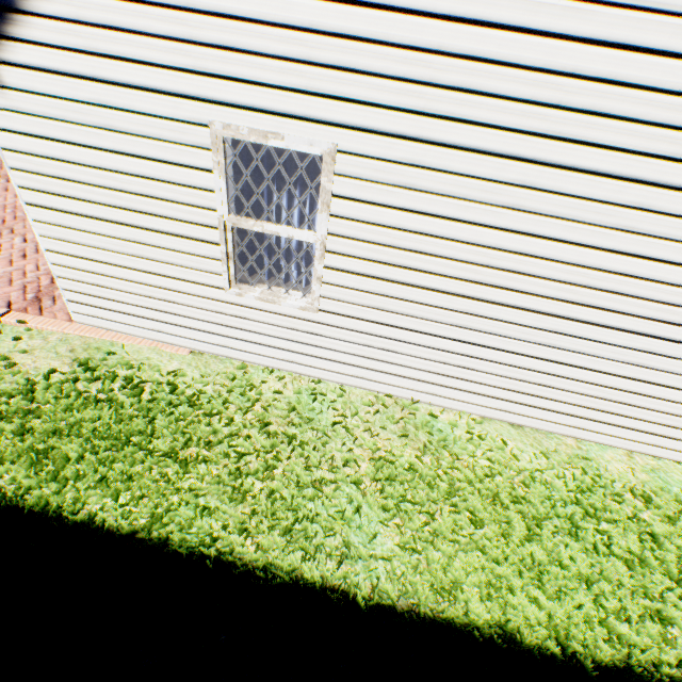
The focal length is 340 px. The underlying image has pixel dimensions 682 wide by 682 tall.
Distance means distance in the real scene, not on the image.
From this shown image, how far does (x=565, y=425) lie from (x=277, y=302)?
11.7ft

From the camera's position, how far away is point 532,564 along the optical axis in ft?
9.11

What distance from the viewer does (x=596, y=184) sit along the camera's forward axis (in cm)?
248

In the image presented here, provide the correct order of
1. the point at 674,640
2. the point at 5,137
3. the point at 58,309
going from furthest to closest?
the point at 58,309 → the point at 5,137 → the point at 674,640

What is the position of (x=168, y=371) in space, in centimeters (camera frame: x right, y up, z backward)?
(-196, -35, -389)

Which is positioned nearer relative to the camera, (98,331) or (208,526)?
(208,526)

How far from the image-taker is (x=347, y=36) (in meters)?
2.24

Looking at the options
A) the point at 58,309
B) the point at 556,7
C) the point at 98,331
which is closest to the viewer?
the point at 556,7

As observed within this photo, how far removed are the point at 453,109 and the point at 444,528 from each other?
10.6ft

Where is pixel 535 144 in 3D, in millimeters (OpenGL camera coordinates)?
(1371, 1386, -2404)

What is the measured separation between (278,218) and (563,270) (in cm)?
265

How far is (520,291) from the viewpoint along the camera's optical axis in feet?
10.1

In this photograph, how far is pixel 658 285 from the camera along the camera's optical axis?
111 inches

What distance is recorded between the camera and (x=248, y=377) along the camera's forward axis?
4023 mm

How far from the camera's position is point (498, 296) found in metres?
3.14

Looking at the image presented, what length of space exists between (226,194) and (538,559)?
162 inches

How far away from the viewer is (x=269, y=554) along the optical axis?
257 centimetres

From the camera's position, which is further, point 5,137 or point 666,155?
point 5,137

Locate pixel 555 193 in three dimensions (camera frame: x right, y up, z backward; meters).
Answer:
(1.61, 1.11, -2.56)

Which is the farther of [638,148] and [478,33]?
[638,148]

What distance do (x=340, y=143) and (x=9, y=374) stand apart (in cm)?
413

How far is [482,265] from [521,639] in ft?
9.04

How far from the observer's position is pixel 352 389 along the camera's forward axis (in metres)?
4.18
